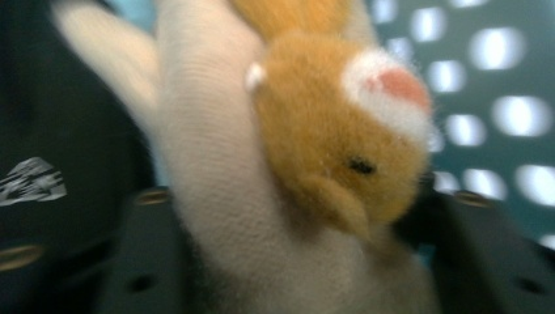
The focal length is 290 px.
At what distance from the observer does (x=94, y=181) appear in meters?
0.096

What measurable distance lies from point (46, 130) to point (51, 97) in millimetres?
11

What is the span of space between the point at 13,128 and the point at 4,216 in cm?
2.7

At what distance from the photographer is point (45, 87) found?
94mm

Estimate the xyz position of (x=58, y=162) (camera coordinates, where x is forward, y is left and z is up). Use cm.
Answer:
(9.1, 7.1, -0.2)

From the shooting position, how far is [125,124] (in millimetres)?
91

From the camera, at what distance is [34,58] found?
0.095 m

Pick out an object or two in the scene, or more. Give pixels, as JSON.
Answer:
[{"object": "soft toy", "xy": [327, 144]}]

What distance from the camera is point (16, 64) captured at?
0.093m

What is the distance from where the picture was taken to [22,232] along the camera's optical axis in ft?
0.279

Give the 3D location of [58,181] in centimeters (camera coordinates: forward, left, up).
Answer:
(9.1, 7.1, -0.8)

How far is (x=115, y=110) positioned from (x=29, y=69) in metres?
0.036

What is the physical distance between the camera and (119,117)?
0.088 m

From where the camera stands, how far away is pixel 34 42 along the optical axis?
9.6 cm

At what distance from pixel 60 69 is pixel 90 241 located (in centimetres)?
5.9
